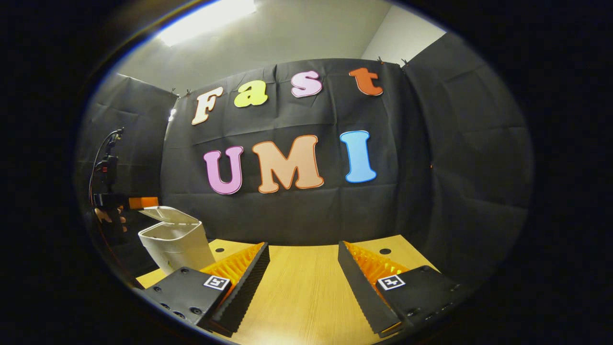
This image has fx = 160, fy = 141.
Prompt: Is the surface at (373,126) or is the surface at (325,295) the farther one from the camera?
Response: surface at (373,126)

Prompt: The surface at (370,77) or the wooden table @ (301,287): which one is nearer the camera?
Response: wooden table @ (301,287)

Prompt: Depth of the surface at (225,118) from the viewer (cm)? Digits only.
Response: 82

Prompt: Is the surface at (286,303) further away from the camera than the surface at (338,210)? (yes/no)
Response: No

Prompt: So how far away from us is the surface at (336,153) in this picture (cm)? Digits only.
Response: 79

